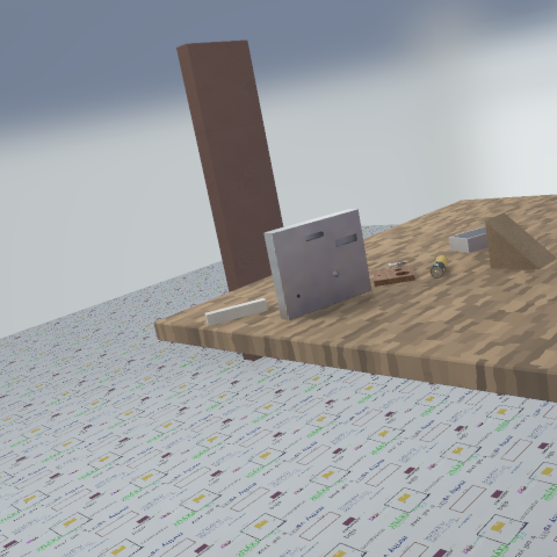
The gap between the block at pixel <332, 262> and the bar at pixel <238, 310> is 0.057 metres.
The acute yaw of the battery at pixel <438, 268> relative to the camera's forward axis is 23 degrees.
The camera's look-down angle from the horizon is 12 degrees.
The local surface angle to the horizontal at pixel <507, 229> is 43 degrees.
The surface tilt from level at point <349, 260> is 90 degrees.
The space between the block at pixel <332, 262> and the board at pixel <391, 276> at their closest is 0.015 metres.
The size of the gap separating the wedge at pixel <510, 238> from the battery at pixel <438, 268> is 0.064 metres.
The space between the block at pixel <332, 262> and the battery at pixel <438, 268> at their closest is 0.088 metres.
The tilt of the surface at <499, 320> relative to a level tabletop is 0 degrees.
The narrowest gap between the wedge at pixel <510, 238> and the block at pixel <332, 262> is 0.174 metres.
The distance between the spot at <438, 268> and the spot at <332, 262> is 0.158 metres.
